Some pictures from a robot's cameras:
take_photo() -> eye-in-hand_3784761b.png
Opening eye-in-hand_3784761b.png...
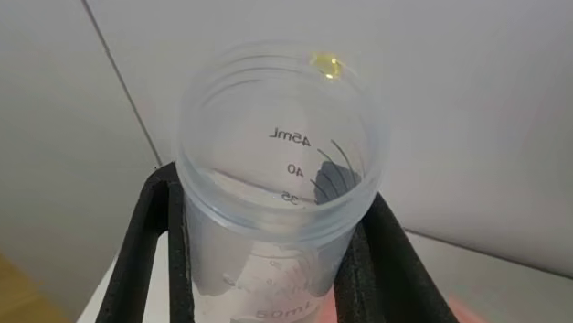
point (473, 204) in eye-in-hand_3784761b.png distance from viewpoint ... 300 mm.
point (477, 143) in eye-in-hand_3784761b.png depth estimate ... 266 mm.
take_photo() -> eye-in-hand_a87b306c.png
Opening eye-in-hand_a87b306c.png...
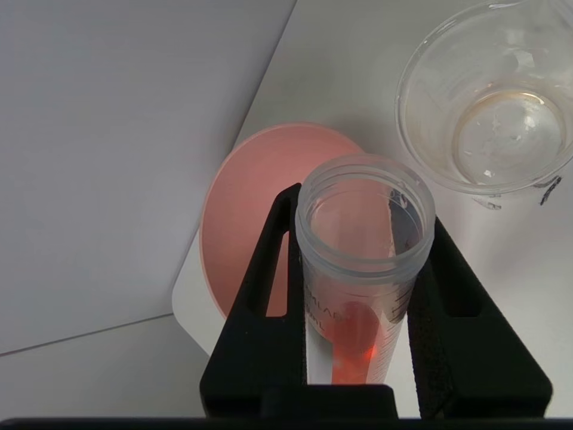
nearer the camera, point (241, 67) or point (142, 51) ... Point (142, 51).
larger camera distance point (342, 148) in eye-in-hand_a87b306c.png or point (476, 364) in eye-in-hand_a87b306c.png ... Point (342, 148) in eye-in-hand_a87b306c.png.
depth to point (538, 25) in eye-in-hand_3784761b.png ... 209 mm.
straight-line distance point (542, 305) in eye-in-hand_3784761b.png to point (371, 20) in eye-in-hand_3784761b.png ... 175 mm.
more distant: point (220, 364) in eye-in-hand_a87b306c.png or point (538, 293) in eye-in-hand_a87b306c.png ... Point (538, 293) in eye-in-hand_a87b306c.png.
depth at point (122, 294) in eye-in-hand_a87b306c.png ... 366 mm.
